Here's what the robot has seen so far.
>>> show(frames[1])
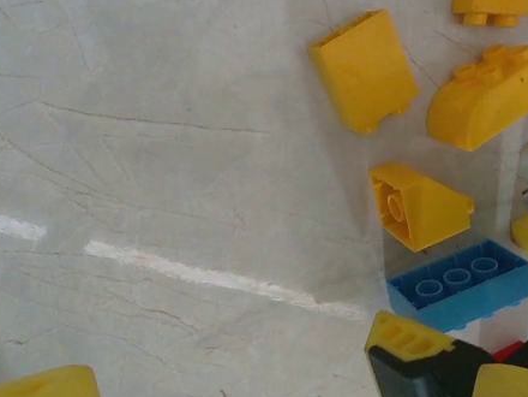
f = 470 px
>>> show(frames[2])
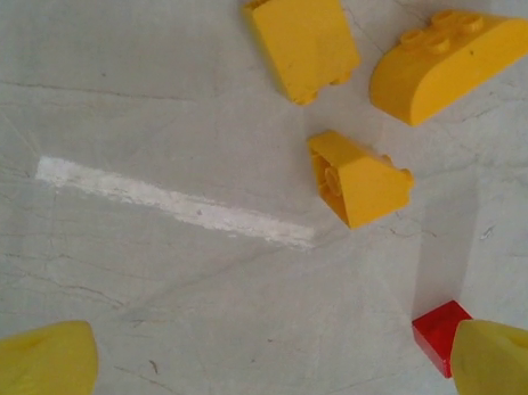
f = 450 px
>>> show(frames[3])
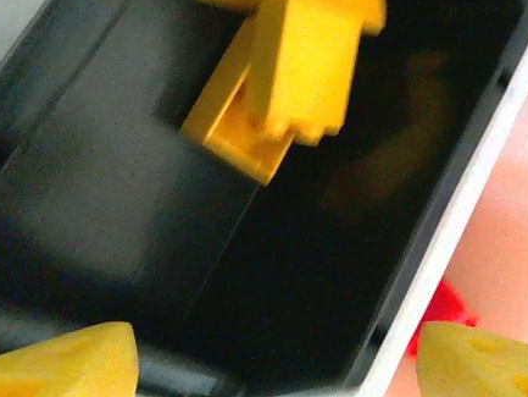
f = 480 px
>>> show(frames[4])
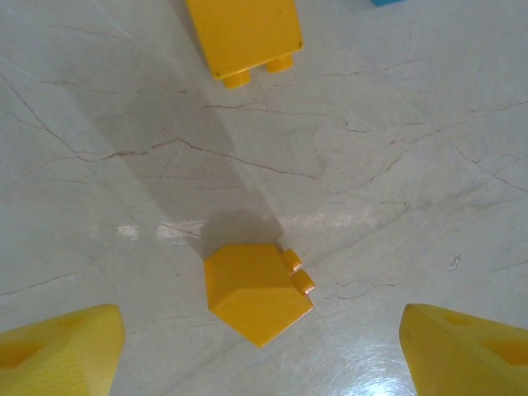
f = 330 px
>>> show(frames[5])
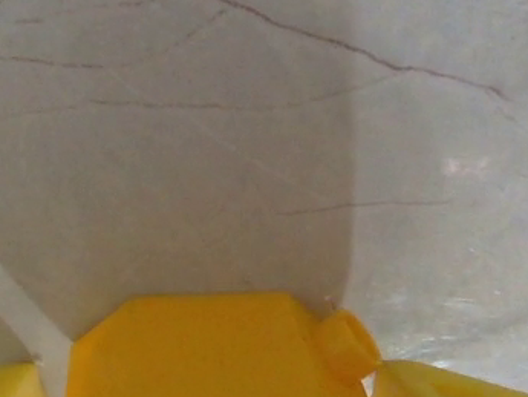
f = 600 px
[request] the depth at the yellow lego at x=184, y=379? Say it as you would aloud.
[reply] Seven centimetres.
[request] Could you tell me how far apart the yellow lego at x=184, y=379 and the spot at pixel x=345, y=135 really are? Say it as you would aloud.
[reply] Four centimetres.
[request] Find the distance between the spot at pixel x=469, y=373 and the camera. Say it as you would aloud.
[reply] Eleven centimetres.
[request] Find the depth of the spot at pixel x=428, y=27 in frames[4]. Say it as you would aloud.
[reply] Thirteen centimetres.
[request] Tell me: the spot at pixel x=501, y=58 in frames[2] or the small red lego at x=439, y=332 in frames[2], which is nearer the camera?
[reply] The spot at pixel x=501, y=58 in frames[2].
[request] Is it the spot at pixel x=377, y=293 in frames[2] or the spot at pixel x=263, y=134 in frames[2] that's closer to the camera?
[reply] The spot at pixel x=263, y=134 in frames[2].
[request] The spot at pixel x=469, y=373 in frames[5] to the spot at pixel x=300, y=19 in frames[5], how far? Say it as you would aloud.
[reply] Seven centimetres.
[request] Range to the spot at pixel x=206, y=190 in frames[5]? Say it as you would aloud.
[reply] Eight centimetres.
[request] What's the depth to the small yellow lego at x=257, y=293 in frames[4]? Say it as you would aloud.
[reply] Twelve centimetres.
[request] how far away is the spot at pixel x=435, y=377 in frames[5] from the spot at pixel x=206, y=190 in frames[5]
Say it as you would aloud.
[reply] Four centimetres.
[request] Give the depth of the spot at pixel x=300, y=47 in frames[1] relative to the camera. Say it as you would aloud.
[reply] Twenty centimetres.
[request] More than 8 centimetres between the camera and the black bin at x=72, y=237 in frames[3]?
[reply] Yep.
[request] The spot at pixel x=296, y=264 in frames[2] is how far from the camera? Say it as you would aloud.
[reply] Twenty-three centimetres.
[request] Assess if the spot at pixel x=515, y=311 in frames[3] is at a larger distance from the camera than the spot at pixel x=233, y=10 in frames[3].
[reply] Yep.
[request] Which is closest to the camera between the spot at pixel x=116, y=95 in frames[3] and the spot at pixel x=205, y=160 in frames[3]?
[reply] The spot at pixel x=116, y=95 in frames[3].
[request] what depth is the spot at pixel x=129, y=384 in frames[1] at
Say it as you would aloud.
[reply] Twenty-three centimetres.
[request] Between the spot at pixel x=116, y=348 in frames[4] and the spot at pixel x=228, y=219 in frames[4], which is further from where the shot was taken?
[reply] The spot at pixel x=228, y=219 in frames[4].
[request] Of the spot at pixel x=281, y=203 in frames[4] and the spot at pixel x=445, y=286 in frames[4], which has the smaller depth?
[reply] The spot at pixel x=281, y=203 in frames[4].
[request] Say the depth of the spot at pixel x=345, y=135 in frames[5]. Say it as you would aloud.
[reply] Eight centimetres.
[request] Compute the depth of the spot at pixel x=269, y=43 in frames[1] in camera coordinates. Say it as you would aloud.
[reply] Nineteen centimetres.
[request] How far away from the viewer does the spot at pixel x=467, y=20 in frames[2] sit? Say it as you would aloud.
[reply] Seventeen centimetres.
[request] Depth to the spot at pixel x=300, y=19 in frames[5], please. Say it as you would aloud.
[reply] Seven centimetres.
